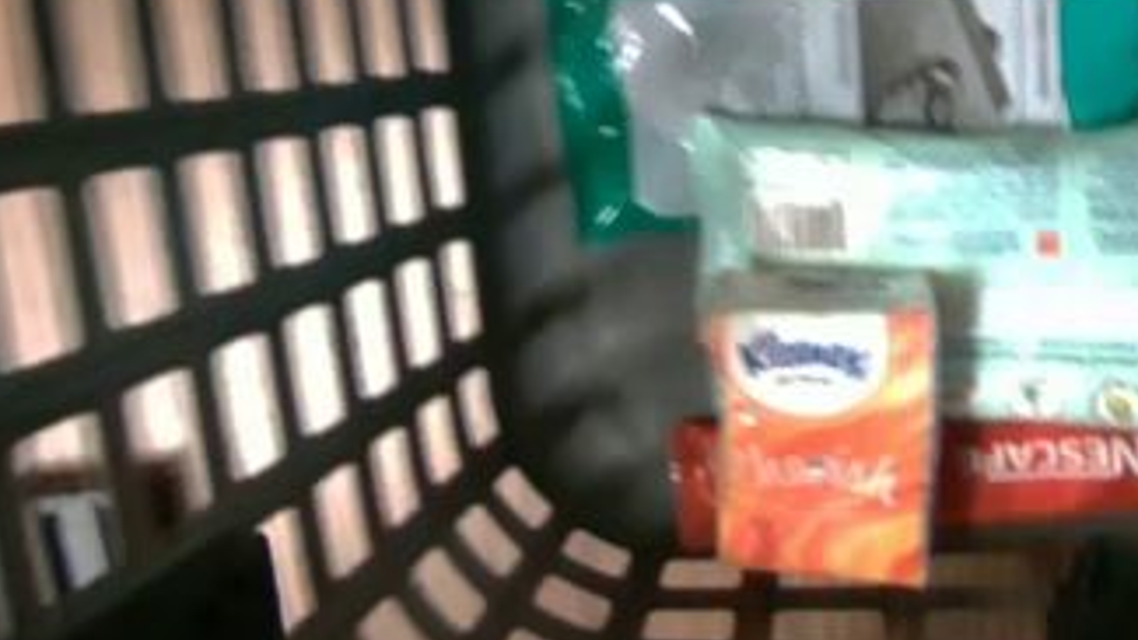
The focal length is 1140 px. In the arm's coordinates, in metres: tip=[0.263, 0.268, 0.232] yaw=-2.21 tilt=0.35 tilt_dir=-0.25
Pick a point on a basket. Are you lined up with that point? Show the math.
Basket: pixel (131, 246)
Going straight down, the gripper lands at: (765, 220)
Error right in the image ≈ -0.099 m
Error up in the image ≈ 0.011 m, after correcting for the viewing angle (in raw pixels, the point is below the landing spot)
Image right, in the arm's axes = (cos(yaw), sin(yaw)) = (cos(-2.21), sin(-2.21)) = (-0.597, -0.803)
Image up, in the arm's axes = (-sin(yaw), cos(yaw)) = (0.803, -0.597)
Move = error right · image right + error up · image up = -0.099 · (-0.597, -0.803) + 0.011 · (0.803, -0.597) = (0.068, 0.073) m
Target = tip + move = (0.263, 0.268) + (0.068, 0.073) = (0.331, 0.341) m
Length of the move = √(0.068² + 0.073²) = 0.100 m
Lined up (within 0.02 m)? 0.100 ≥ 0.02, so no
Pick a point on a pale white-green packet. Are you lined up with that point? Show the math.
Pale white-green packet: pixel (1062, 225)
Going straight down, the gripper lands at: (765, 220)
Error right in the image ≈ 0.070 m
Error up in the image ≈ 0.003 m
Image right, in the arm's axes = (cos(yaw), sin(yaw)) = (cos(-2.21), sin(-2.21)) = (-0.597, -0.803)
Image up, in the arm's axes = (-sin(yaw), cos(yaw)) = (0.803, -0.597)
Move = error right · image right + error up · image up = 0.070 · (-0.597, -0.803) + 0.003 · (0.803, -0.597) = (-0.039, -0.058) m
Target = tip + move = (0.263, 0.268) + (-0.039, -0.058) = (0.224, 0.210) m
Length of the move = √((-0.039)² + (-0.058)²) = 0.070 m
Lined up (within 0.02 m)? 0.070 ≥ 0.02, so no
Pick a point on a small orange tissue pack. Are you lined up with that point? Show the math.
Small orange tissue pack: pixel (821, 333)
Going straight down, the gripper lands at: (765, 220)
Error right in the image ≈ 0.015 m
Error up in the image ≈ -0.020 m
Image right, in the arm's axes = (cos(yaw), sin(yaw)) = (cos(-2.21), sin(-2.21)) = (-0.597, -0.803)
Image up, in the arm's axes = (-sin(yaw), cos(yaw)) = (0.803, -0.597)
Move = error right · image right + error up · image up = 0.015 · (-0.597, -0.803) + (-0.020) · (0.803, -0.597) = (-0.025, 0.000) m
Target = tip + move = (0.263, 0.268) + (-0.025, 0.000) = (0.238, 0.268) m
Length of the move = √((-0.025)² + 0.000²) = 0.025 m
Lined up (within 0.02 m)? 0.025 ≥ 0.02, so no
